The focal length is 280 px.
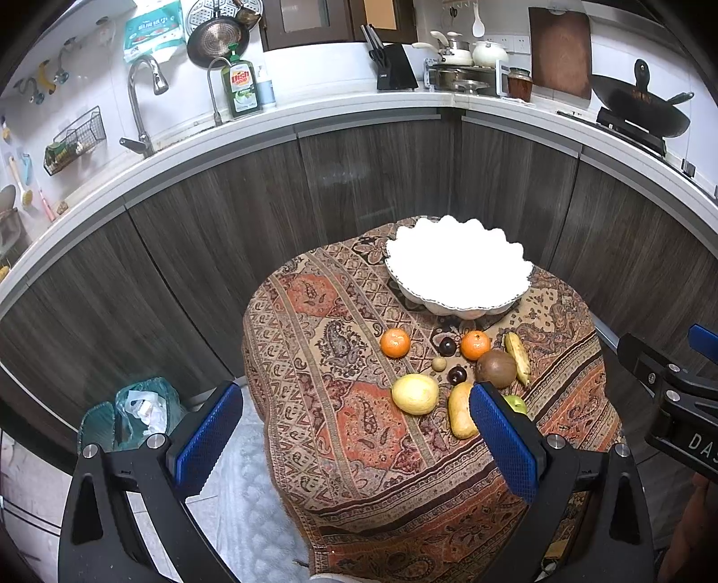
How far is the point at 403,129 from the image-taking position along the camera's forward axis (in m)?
0.582

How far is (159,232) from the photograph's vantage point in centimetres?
47.0

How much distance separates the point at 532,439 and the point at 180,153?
23.70 inches

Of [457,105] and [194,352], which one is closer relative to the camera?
[457,105]

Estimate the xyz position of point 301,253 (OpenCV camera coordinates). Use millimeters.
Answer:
(-139, -129, 685)

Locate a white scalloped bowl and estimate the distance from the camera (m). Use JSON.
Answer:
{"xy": [457, 269], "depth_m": 0.537}

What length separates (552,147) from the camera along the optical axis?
1.304 feet

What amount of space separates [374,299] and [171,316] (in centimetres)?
52.5

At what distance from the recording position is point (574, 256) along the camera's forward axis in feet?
1.539

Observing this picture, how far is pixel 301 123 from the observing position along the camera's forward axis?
47.8cm

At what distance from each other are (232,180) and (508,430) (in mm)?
598

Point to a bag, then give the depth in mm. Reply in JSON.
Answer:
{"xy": [135, 413], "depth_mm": 617}

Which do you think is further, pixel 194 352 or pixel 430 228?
pixel 194 352

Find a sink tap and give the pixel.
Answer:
(137,112)

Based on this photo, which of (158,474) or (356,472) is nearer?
(158,474)

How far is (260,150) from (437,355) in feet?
1.684

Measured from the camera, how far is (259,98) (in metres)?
0.733

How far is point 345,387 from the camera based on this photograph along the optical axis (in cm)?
38.8

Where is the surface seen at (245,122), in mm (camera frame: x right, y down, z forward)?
(-211, -347, 412)

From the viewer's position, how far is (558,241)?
498 mm
